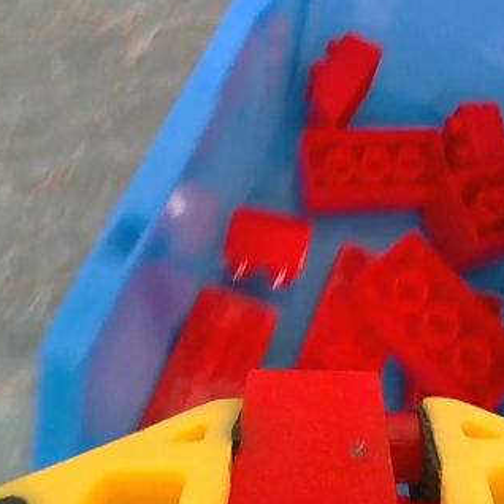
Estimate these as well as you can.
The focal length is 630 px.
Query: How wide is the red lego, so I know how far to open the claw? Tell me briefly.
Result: About 1.5 inches, judging by the image.
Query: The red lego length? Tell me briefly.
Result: Approximately 2.6 inches.
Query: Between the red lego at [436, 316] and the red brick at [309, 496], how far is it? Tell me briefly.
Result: Roughly 6.5 inches in a straight line.
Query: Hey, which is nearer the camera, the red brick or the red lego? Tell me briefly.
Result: It looks like the red brick is nearer.
